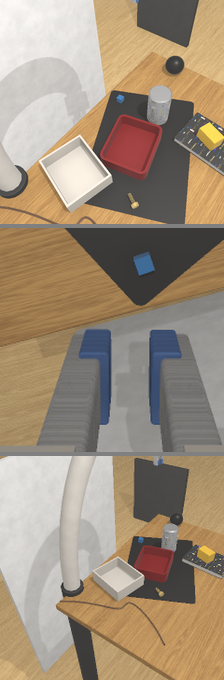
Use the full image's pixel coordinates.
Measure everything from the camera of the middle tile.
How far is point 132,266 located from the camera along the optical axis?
20.10 inches

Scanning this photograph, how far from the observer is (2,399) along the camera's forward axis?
159.2cm

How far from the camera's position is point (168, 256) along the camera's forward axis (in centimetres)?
50.5

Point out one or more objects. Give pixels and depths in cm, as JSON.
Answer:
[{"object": "block", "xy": [144, 263], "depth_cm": 49.0}]

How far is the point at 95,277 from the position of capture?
0.518 metres
